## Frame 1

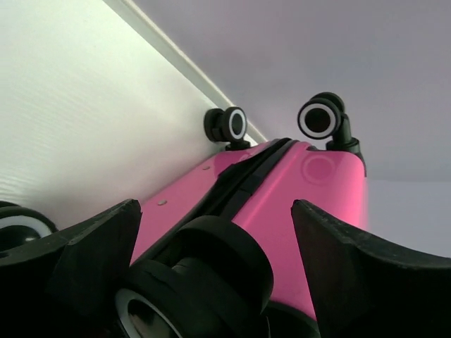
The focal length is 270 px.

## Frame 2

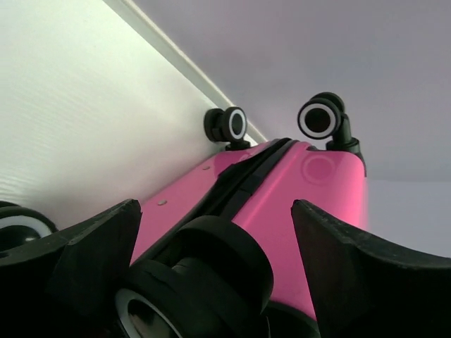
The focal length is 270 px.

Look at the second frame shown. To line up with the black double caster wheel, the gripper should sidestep right.
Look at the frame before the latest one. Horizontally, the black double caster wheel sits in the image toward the right.
